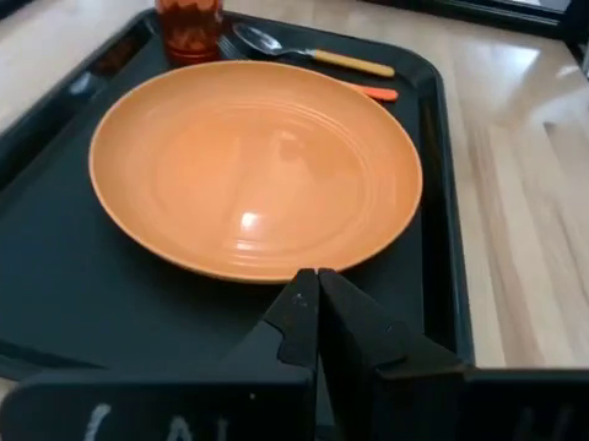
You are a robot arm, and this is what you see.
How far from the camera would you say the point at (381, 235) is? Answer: approx. 10.4 in
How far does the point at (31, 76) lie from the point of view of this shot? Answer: approx. 15.1 in
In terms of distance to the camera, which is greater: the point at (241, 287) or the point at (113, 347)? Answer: the point at (241, 287)
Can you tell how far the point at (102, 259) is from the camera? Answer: approx. 10.1 in
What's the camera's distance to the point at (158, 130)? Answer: approx. 12.9 in
